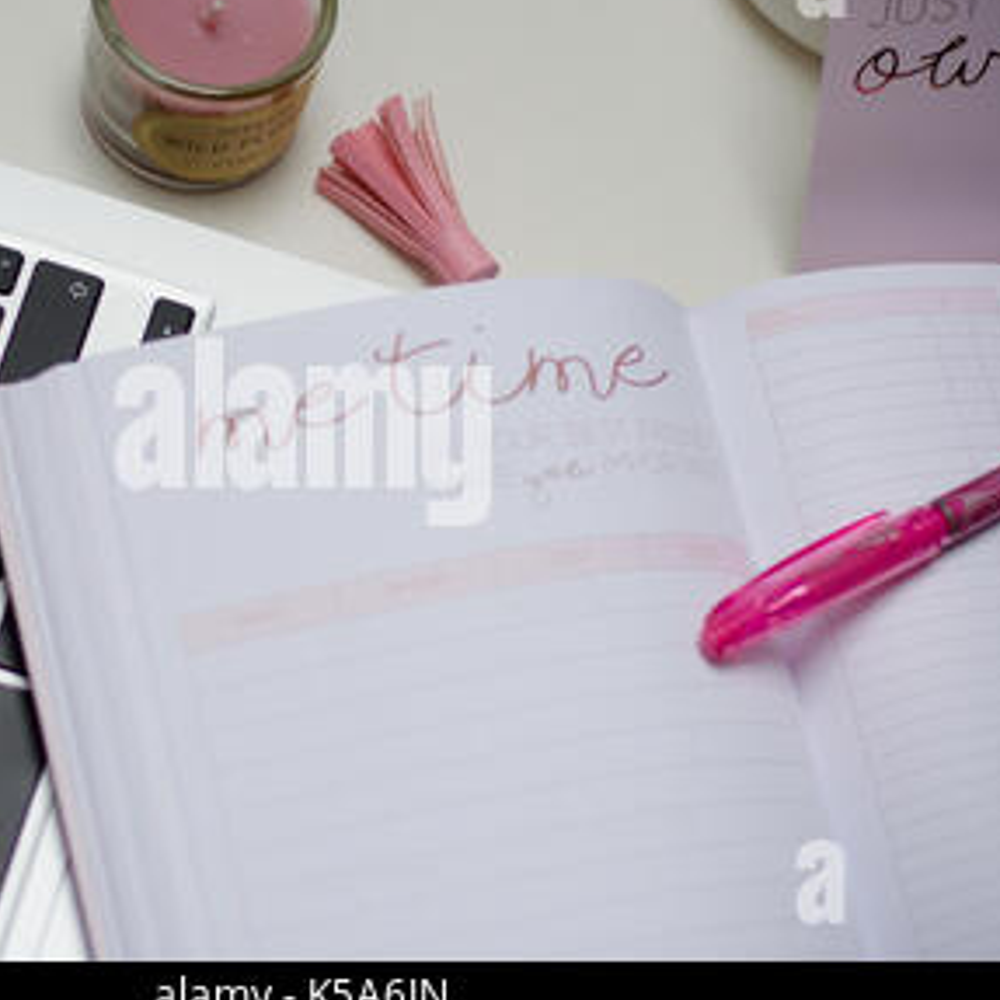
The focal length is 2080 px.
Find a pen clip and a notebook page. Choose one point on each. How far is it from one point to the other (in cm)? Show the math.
Pen clip: pixel (775, 590), depth ≈ 44.4 cm
Notebook page: pixel (440, 674), depth ≈ 43.0 cm
Gap in the image plane ≈ 7.4 cm
Depth gap = 44.4 − 43.0 = 1.4 cm
Straight-line distance = √(gap in the image plane² + depth gap²) = √(7.4² + 1.4²) = 7.5 cm
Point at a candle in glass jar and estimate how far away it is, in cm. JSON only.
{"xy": [214, 8], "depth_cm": 48.3}
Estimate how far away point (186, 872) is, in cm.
42.0
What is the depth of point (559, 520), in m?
0.441
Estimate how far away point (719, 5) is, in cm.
53.8
